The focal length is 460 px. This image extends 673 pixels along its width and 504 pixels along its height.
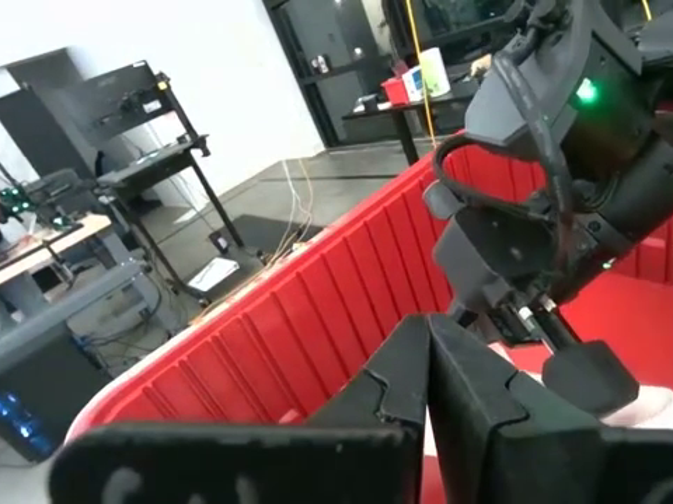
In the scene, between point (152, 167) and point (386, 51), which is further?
point (386, 51)

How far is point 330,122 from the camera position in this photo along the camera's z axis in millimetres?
5063

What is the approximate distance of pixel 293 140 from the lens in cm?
507.7

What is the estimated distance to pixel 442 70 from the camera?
2.18m

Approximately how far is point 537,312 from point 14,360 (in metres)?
2.62

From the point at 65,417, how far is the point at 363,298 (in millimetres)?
2453

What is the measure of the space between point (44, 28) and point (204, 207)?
1.88 metres

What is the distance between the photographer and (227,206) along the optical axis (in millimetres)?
4647

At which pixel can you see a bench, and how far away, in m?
(16, 259), 2.525 m

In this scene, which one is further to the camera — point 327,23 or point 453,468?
point 327,23

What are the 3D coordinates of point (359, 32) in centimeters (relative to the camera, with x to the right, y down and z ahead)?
(22.0, -200.7, 415.4)

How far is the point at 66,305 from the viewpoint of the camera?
263.0cm

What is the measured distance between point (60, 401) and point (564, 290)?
2682 mm

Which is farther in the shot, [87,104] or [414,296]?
[87,104]

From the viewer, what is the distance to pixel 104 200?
3.03 metres

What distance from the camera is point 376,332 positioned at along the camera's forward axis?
53.8cm

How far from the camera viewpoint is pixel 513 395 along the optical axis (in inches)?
2.47

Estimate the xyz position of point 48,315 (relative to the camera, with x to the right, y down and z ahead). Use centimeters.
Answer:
(-151.8, 34.0, 255.8)
